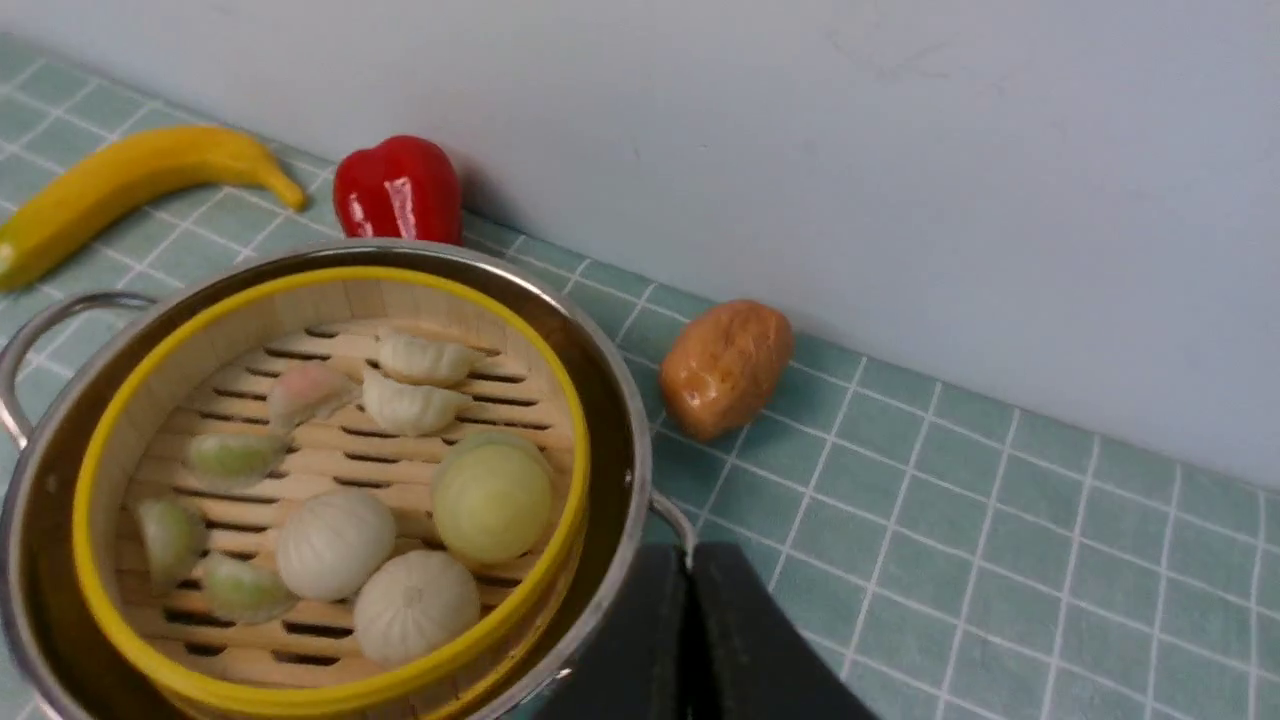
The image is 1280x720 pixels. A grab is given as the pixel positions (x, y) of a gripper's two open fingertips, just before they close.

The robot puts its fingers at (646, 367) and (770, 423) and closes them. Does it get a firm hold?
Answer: Yes

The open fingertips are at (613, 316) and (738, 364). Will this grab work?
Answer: No

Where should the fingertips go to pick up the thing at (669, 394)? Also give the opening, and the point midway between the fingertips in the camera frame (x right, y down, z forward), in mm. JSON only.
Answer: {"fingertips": [[661, 345], [787, 402]], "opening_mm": 80, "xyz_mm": [37, -2, 520]}

